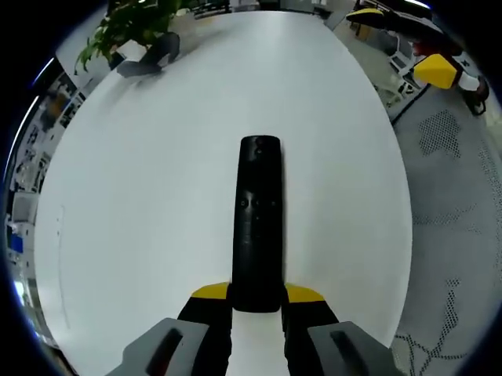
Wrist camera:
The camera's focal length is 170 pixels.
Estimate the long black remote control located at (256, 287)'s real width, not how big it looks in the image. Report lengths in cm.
Approximately 3.5 centimeters
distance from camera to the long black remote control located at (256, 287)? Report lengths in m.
Approximately 0.104 meters
